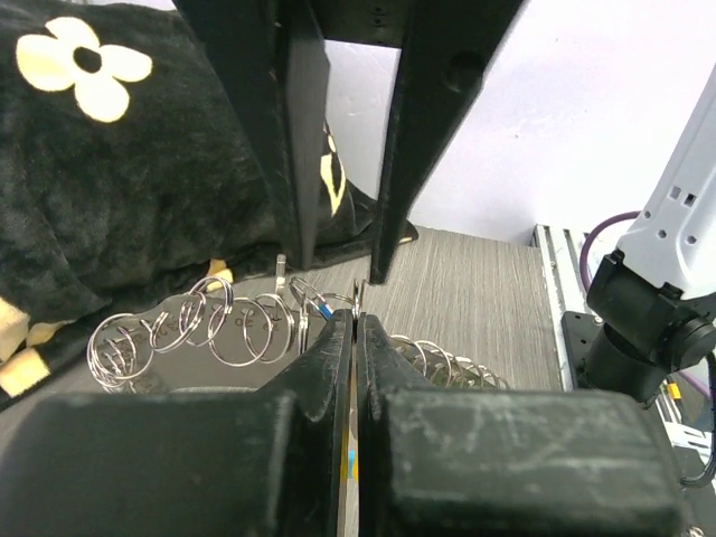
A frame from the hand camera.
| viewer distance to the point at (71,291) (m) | 0.366 |
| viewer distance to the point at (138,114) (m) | 0.385 |
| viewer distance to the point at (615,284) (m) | 0.349 |
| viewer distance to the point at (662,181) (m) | 0.309 |
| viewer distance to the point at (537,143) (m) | 0.618 |
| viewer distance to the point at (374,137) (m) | 0.655 |
